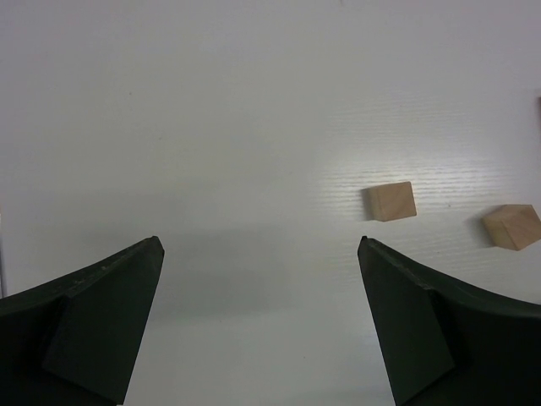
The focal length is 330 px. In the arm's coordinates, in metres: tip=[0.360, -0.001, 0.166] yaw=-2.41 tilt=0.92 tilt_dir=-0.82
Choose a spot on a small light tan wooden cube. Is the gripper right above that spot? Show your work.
Small light tan wooden cube: pixel (513, 226)
Where the gripper would land: (270, 232)
Gap right in the image ≈ 0.204 m
Gap up in the image ≈ 0.003 m
Image right, in the arm's axes = (cos(yaw), sin(yaw)) = (cos(-2.41), sin(-2.41)) = (-0.744, -0.668)
Image up, in the arm's axes = (-sin(yaw), cos(yaw)) = (0.668, -0.744)
Move = gap right × image right + gap up × image up = 0.204 × (-0.744, -0.668) + 0.003 × (0.668, -0.744) = (-0.150, -0.139) m
Target = tip + move = (0.360, -0.001) + (-0.150, -0.139) = (0.210, -0.140) m
Length of the move = √((-0.150)² + (-0.139)²) = 0.205 m
Lined up (within 0.02 m)? 0.205 ≥ 0.02, so no
